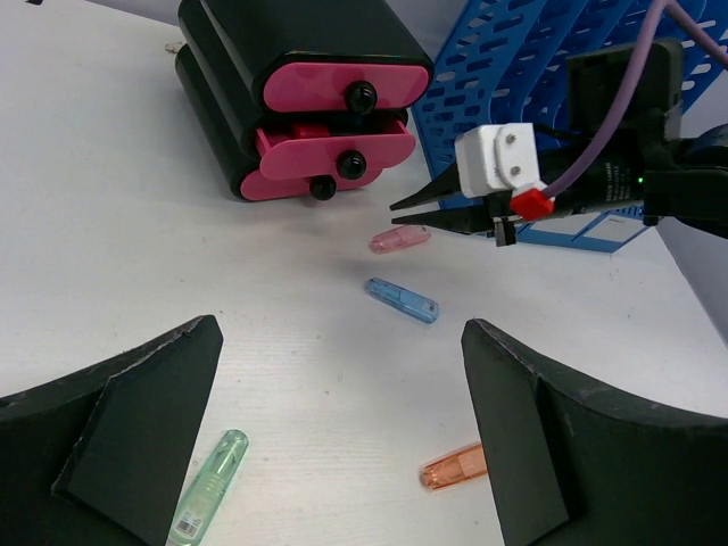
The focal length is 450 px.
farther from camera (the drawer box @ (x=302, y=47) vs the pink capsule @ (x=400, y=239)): The pink capsule.
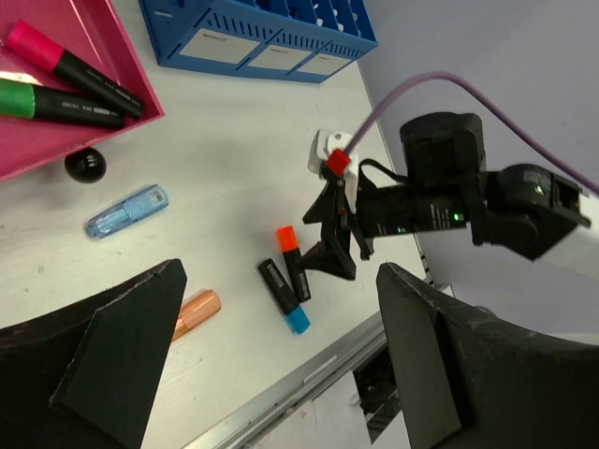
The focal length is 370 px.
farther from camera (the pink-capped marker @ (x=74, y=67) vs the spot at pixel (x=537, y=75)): The spot at pixel (x=537, y=75).
